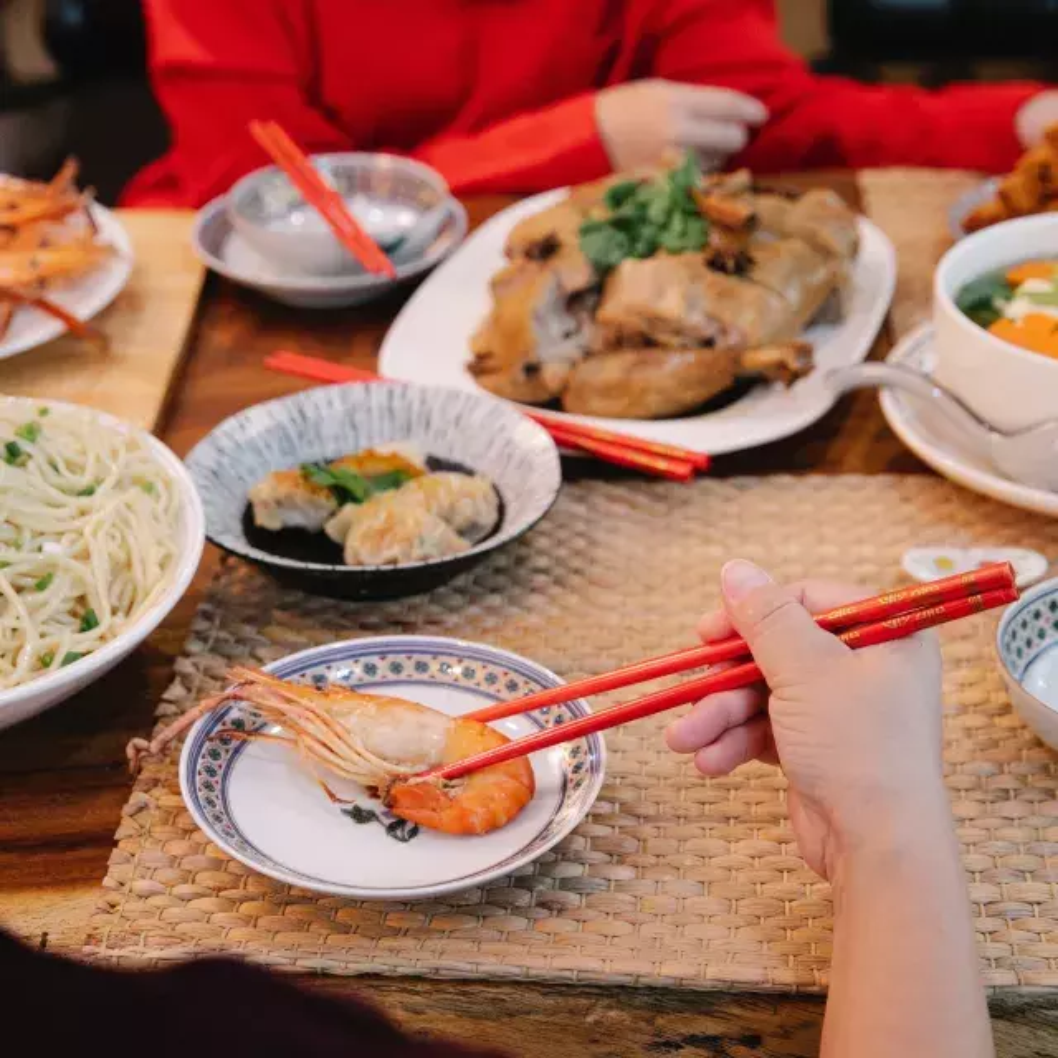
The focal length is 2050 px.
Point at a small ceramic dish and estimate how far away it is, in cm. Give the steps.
Pixel: (362, 829)
Opposite edges: (187, 805), (604, 746)
Apparent size = √((604 - 187)² + (805 - 746)²) = 421 px
Physical size ≈ 16.3 cm
Distance = focal length × physical size / apparent size = 2050 × 16.3 / 421 = 79.4 cm
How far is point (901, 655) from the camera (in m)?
0.745
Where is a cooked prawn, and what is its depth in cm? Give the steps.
Pixel: (376, 751)
Opposite edges: (204, 701), (531, 794)
Apparent size = √((531 - 204)² + (794 - 701)²) = 340 px
Physical size ≈ 13.2 cm
Distance = focal length × physical size / apparent size = 2050 × 13.2 / 340 = 79.6 cm
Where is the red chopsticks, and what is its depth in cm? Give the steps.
Pixel: (733, 678)
Opposite edges: (415, 777), (1015, 589)
Apparent size = √((1015 - 415)² + (777 - 589)²) = 629 px
Physical size ≈ 23.6 cm
Distance = focal length × physical size / apparent size = 2050 × 23.6 / 629 = 76.9 cm
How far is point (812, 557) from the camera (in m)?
0.956
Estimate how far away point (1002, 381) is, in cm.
95.1
